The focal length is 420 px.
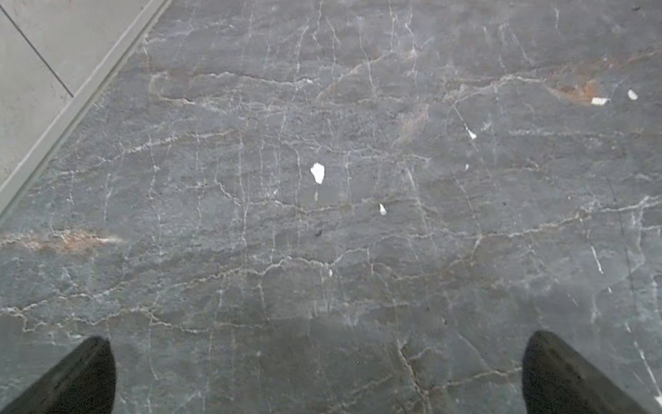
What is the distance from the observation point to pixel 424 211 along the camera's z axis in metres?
0.175

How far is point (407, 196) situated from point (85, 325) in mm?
138

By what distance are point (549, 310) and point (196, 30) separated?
0.791 ft

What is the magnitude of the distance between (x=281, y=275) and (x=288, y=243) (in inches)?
0.49

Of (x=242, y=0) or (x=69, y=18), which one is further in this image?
(x=69, y=18)

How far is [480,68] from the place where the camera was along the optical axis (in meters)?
0.208

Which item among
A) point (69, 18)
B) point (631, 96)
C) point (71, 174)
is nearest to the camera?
point (631, 96)

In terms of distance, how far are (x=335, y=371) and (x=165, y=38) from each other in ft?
0.721

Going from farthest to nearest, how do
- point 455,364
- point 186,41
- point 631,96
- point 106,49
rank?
point 106,49 → point 186,41 → point 631,96 → point 455,364

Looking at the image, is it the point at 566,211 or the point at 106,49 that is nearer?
the point at 566,211

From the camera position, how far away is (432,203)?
0.176 metres

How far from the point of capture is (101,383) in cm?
10.0

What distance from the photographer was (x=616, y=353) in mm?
143

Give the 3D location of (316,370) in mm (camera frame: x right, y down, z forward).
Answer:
(-5, 50, 154)

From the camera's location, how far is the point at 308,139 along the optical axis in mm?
203

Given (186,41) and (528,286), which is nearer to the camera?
(528,286)

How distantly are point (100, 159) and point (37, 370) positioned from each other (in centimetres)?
9.4

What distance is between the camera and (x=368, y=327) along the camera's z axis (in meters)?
0.158

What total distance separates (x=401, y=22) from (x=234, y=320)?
17.4 centimetres

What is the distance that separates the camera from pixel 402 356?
152 millimetres

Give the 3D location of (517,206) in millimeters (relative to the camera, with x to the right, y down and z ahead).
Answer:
(74, -1, 170)

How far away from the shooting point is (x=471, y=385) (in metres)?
0.145

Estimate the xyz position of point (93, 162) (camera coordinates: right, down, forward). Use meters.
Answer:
(-0.125, -0.023, 0.216)
